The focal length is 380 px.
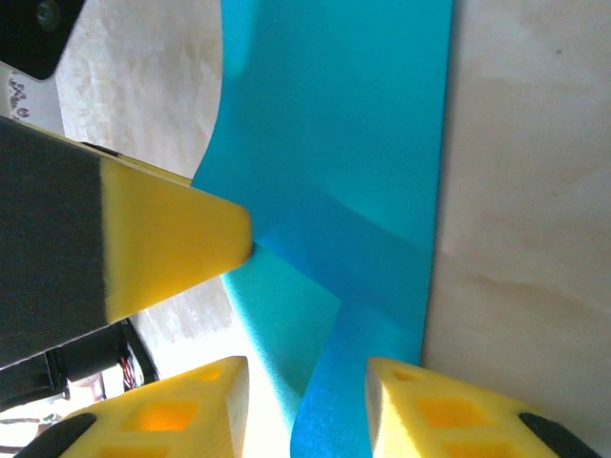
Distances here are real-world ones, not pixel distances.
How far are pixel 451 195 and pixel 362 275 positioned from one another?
0.036 metres

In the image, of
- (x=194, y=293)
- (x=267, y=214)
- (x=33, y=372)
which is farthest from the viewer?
(x=33, y=372)

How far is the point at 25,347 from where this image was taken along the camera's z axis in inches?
3.07

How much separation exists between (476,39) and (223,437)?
8.9 cm

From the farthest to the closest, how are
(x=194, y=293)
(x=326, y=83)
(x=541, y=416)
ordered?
1. (x=194, y=293)
2. (x=326, y=83)
3. (x=541, y=416)

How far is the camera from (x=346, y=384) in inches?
4.68

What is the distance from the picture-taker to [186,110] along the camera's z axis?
18.3 centimetres

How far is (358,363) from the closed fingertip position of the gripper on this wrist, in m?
0.026

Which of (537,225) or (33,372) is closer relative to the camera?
(537,225)

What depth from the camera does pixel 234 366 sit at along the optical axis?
0.082 metres

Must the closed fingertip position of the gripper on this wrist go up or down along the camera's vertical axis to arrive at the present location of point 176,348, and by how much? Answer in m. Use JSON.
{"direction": "down", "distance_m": 0.054}

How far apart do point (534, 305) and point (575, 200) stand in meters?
0.022

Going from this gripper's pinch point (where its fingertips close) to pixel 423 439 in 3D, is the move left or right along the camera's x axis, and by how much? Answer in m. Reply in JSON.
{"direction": "right", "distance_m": 0.017}

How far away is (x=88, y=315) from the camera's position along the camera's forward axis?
79 millimetres

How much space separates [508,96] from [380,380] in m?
0.060

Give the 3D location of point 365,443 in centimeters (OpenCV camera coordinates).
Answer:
(1.8, 6.5, 11.6)

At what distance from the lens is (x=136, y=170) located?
0.266 ft

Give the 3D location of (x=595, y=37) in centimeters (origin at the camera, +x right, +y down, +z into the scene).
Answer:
(4.5, -3.0, 5.8)

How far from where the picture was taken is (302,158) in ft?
0.391

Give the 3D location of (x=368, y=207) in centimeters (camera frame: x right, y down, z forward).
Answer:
(1.7, -0.7, 10.1)

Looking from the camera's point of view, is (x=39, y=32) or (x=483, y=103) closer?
(x=483, y=103)

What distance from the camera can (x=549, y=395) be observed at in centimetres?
7.4

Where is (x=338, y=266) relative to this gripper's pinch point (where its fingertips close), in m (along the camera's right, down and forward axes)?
(0.009, -0.025, 0.021)

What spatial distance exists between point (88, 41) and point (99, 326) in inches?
13.36

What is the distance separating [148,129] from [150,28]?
0.059 meters

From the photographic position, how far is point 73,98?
1.428 ft
